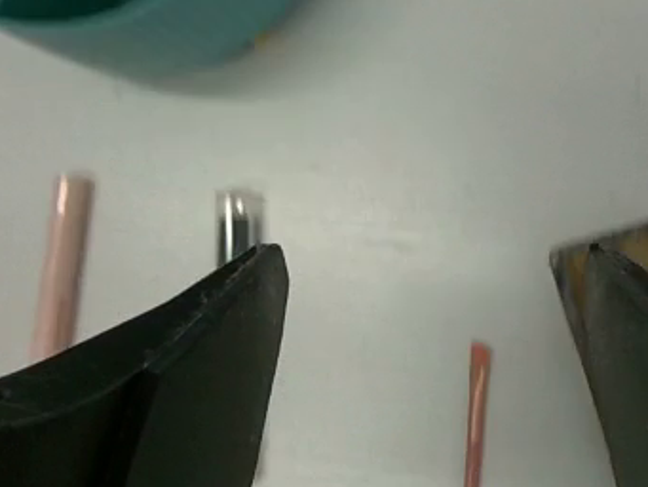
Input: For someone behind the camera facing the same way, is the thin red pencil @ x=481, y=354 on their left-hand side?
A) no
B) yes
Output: A
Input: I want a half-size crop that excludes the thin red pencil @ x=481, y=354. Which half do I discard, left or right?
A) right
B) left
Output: A
